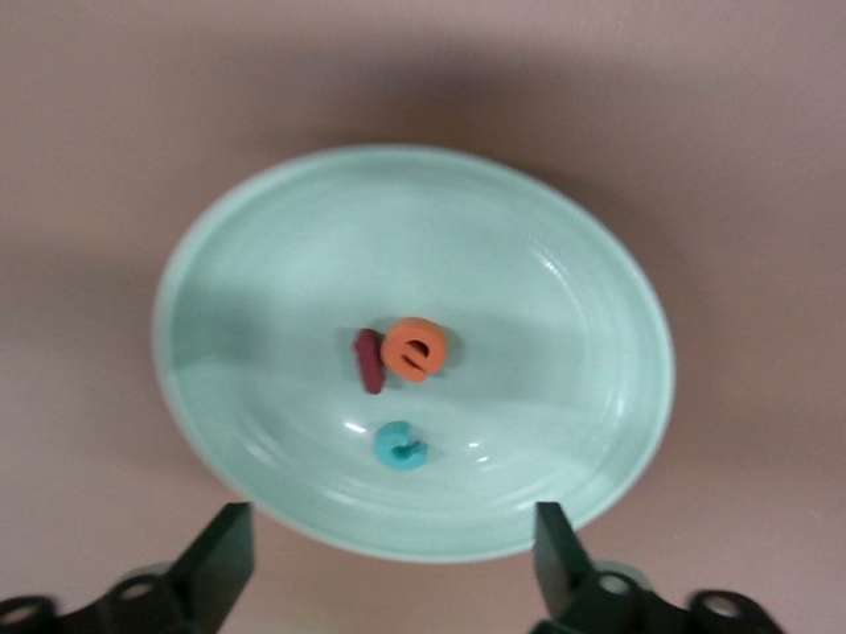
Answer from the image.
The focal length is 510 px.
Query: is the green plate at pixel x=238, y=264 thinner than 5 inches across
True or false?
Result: False
